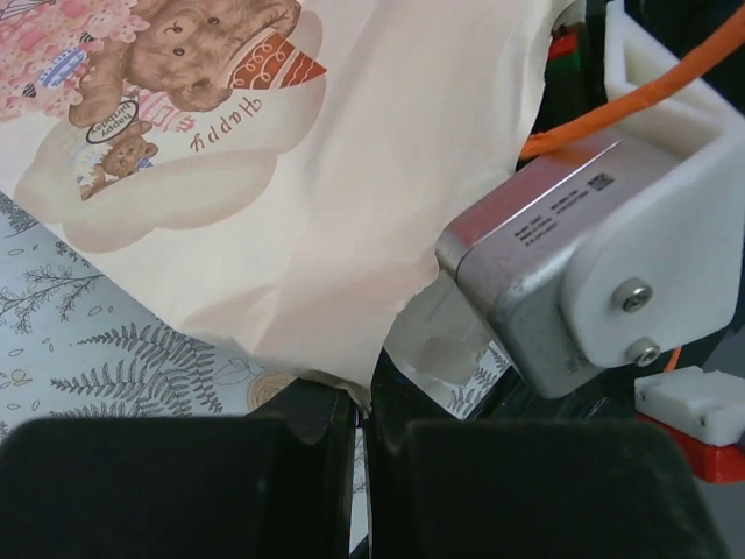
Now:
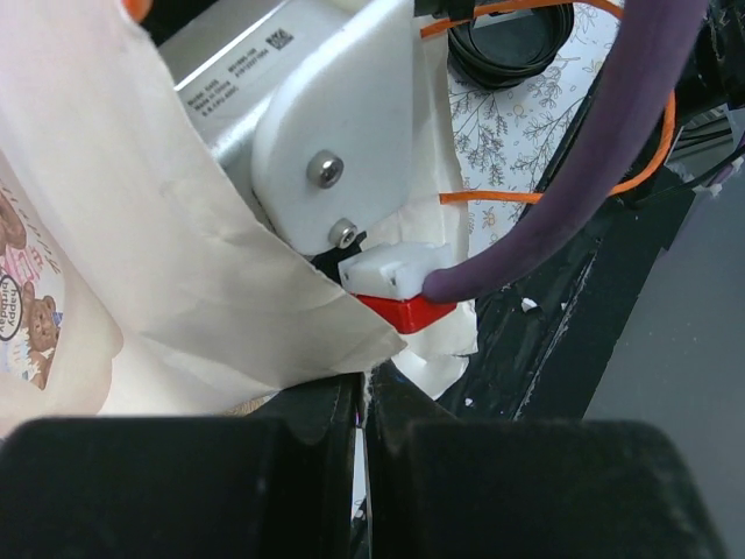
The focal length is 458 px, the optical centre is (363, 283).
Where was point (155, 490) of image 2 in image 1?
on the gripper
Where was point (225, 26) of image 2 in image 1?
moved
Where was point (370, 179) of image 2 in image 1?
moved
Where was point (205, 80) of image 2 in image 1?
moved
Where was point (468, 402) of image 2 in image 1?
hidden
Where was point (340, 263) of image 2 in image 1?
moved
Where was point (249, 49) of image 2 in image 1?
moved
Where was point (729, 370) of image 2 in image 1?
out of view
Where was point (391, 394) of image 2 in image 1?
on the gripper
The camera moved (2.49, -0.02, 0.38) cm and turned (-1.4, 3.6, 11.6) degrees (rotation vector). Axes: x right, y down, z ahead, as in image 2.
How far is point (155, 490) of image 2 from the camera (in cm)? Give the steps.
Match in image 1: it moves with the camera, so can't triangulate
Depth ≈ 3.0 cm
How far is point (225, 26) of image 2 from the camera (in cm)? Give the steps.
Match in image 1: it moved, so can't triangulate
Depth ≈ 7.4 cm
